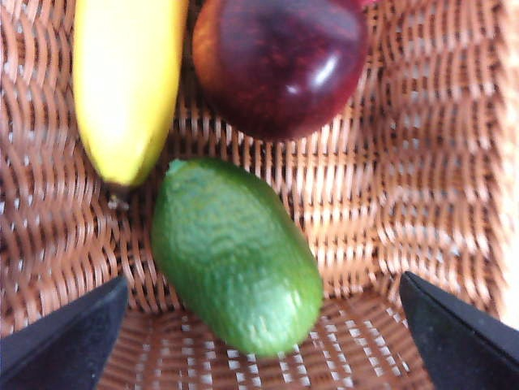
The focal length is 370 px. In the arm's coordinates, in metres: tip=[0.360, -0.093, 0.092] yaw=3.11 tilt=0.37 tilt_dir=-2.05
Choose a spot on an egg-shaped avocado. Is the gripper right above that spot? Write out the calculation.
Egg-shaped avocado: at (235, 256)
Spot straight below the gripper: (266, 280)
Error right in the picture ≈ -0.010 m
Error up in the picture ≈ 0.008 m
Picture right, in the arm's axes = (cos(yaw), sin(yaw)) = (cos(3.11), sin(3.11)) = (-1.000, 0.032)
Picture up, in the arm's axes = (-sin(yaw), cos(yaw)) = (-0.032, -1.000)
Move = error right × picture right + error up × picture up = -0.010 × (-1.000, 0.032) + 0.008 × (-0.032, -1.000) = (0.010, -0.008) m
Target = tip + move = (0.360, -0.093) + (0.010, -0.008) = (0.370, -0.101) m
Length of the move = √(0.010² + (-0.008)²) = 0.013 m
Lined up (within 0.02 m)? 0.013 < 0.02, so yes
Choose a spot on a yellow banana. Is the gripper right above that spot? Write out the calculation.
Yellow banana: at (126, 81)
Spot straight below the gripper: (266, 280)
Error right in the picture ≈ -0.048 m
Error up in the picture ≈ 0.071 m
Picture right, in the arm's axes = (cos(yaw), sin(yaw)) = (cos(3.11), sin(3.11)) = (-1.000, 0.032)
Picture up, in the arm's axes = (-sin(yaw), cos(yaw)) = (-0.032, -1.000)
Move = error right × picture right + error up × picture up = -0.048 × (-1.000, 0.032) + 0.071 × (-0.032, -1.000) = (0.046, -0.073) m
Target = tip + move = (0.360, -0.093) + (0.046, -0.073) = (0.406, -0.166) m
Length of the move = √(0.046² + (-0.073)²) = 0.086 m
Lined up (within 0.02 m)? 0.086 ≥ 0.02, so no
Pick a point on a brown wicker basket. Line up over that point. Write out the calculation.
Brown wicker basket: at (422, 162)
Spot straight below the gripper: (266, 280)
Error right in the picture ≈ 0.077 m
Error up in the picture ≈ 0.043 m
Picture right, in the arm's axes = (cos(yaw), sin(yaw)) = (cos(3.11), sin(3.11)) = (-1.000, 0.032)
Picture up, in the arm's axes = (-sin(yaw), cos(yaw)) = (-0.032, -1.000)
Move = error right × picture right + error up × picture up = 0.077 × (-1.000, 0.032) + 0.043 × (-0.032, -1.000) = (-0.078, -0.041) m
Target = tip + move = (0.360, -0.093) + (-0.078, -0.041) = (0.282, -0.134) m
Length of the move = √((-0.078)² + (-0.041)²) = 0.088 m
Lined up to begin with (within 0.02 m)? 0.088 ≥ 0.02, so no
